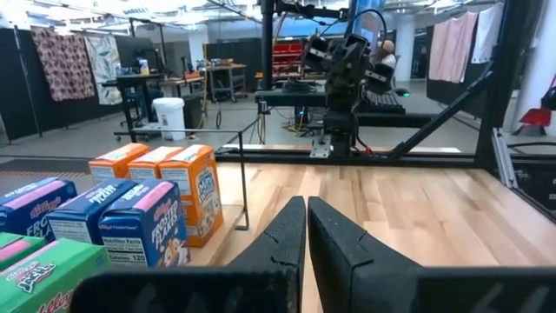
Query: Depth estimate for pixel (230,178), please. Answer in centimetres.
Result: Close to 72 centimetres.
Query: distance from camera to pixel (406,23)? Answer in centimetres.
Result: Its depth is about 459 centimetres.
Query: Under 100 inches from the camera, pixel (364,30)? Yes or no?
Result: yes
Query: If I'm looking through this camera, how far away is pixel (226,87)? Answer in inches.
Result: It's roughly 223 inches from the lens.
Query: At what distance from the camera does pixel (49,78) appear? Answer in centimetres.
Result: Approximately 449 centimetres.
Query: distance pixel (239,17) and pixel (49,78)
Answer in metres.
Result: 3.33 metres or so.
